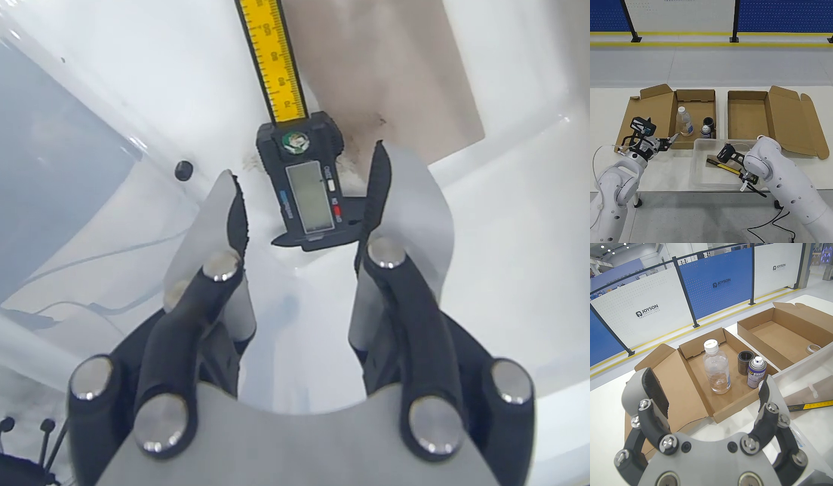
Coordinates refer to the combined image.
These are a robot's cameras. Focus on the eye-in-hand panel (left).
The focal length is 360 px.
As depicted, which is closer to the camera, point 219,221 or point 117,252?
point 219,221

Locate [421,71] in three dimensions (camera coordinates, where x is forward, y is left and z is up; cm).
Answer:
(13.9, -5.3, 7.1)

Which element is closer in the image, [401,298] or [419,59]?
[401,298]

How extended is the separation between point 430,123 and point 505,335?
0.16 m

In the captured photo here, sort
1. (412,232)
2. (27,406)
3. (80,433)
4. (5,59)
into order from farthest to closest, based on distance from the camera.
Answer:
(27,406) → (5,59) → (412,232) → (80,433)

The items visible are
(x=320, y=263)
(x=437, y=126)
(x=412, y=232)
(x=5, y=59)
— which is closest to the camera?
(x=412, y=232)

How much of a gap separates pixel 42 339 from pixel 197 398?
0.06 metres

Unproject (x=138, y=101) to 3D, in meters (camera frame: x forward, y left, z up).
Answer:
(0.144, 0.065, 0.058)

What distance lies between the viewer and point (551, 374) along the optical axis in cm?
11.5

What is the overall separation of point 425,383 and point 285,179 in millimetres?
106

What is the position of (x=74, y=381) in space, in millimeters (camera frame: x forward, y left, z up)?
(72, 41, -26)

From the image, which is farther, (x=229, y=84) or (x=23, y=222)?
(x=229, y=84)

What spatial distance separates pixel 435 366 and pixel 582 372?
80 mm

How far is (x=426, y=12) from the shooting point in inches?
4.84

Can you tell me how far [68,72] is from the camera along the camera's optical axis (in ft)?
0.44

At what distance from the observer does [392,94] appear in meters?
0.14

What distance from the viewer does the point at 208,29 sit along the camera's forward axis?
4.92 inches

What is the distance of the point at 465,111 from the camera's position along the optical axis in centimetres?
15.3

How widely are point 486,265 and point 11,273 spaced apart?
0.23 m

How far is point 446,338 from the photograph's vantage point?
0.07m

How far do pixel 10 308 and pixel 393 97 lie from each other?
0.15m

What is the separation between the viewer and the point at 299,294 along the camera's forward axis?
8.29 inches

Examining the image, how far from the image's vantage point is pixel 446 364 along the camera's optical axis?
0.229ft
